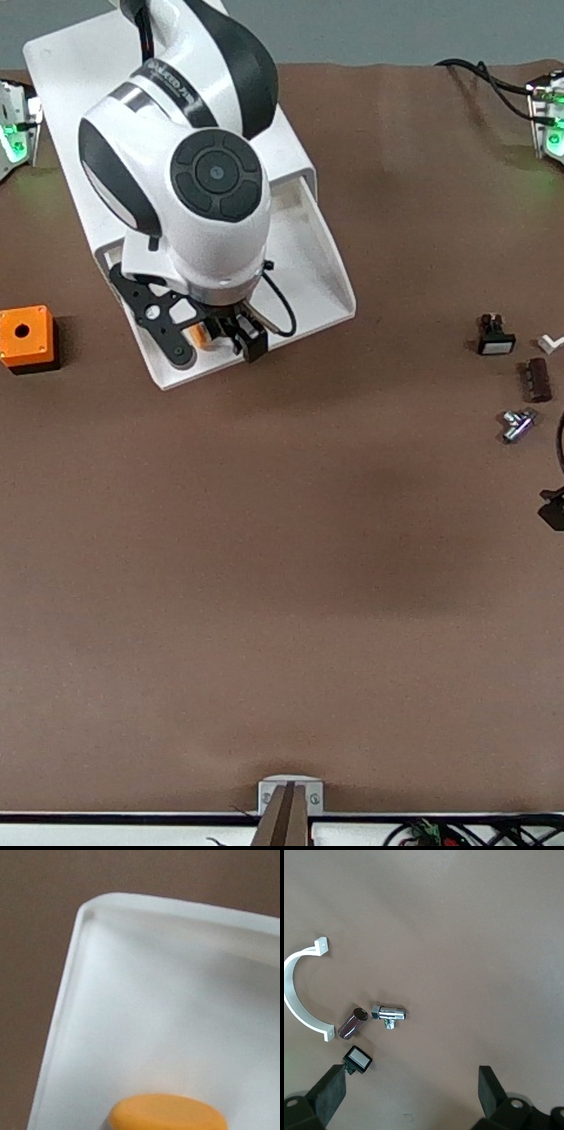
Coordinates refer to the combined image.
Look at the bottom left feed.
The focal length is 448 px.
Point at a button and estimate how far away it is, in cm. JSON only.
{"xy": [170, 1122], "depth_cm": 14.1}
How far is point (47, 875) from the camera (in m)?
0.342
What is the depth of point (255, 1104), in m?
0.169
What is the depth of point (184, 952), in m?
0.149
